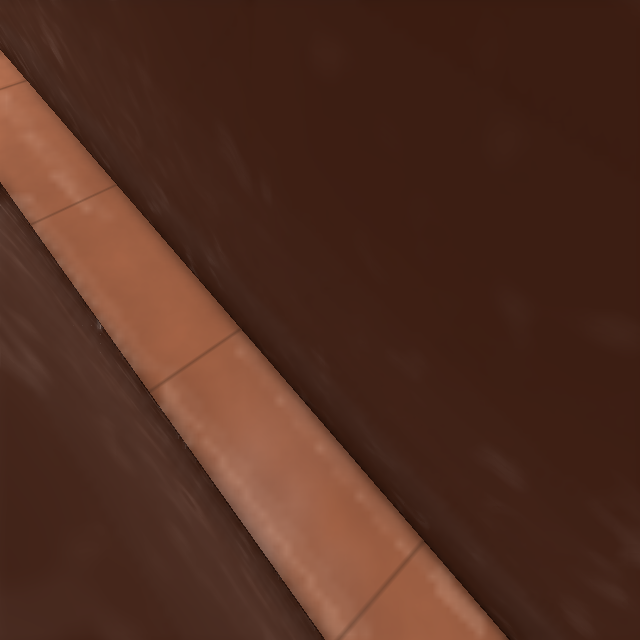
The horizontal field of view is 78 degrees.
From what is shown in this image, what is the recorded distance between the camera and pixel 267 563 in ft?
2.303

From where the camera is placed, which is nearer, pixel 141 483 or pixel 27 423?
pixel 27 423

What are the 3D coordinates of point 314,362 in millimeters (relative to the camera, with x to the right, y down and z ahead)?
(-9, 71, 668)

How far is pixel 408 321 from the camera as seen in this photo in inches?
14.56

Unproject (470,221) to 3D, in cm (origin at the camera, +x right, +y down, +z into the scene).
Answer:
(9.4, -6.2, 24.8)

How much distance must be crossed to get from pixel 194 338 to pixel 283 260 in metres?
0.506

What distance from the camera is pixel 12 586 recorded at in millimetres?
94

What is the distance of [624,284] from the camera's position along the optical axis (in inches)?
7.77

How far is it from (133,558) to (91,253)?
1.037m

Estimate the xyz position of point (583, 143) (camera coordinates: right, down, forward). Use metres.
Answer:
(0.117, -0.078, 0.176)

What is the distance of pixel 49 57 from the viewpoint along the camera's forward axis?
0.886 meters

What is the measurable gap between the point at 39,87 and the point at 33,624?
159.6 centimetres

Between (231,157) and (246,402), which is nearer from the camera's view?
(231,157)

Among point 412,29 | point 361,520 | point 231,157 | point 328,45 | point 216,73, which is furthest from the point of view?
point 361,520

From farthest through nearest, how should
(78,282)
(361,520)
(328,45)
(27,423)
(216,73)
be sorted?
(78,282) > (361,520) > (216,73) > (328,45) > (27,423)

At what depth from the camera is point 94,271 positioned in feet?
3.297

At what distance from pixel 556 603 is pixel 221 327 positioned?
2.561ft

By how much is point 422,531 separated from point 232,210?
2.196 feet

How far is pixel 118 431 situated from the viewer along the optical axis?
31.8 cm

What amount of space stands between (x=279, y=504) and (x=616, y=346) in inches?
28.02

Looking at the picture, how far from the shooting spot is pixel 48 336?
320mm

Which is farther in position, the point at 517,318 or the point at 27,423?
the point at 517,318

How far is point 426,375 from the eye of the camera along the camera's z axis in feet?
1.318
